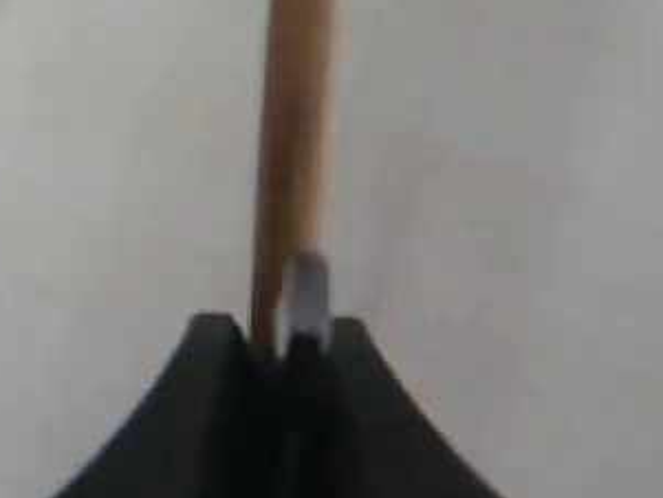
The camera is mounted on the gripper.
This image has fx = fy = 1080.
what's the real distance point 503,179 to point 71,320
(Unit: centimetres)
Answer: around 9.4 cm
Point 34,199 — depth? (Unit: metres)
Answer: around 0.212 m
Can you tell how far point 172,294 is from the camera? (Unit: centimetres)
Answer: around 21.8 cm
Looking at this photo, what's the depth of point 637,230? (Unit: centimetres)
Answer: around 24.0 cm
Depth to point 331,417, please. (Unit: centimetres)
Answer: around 9.5 cm
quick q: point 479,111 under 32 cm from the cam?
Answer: yes
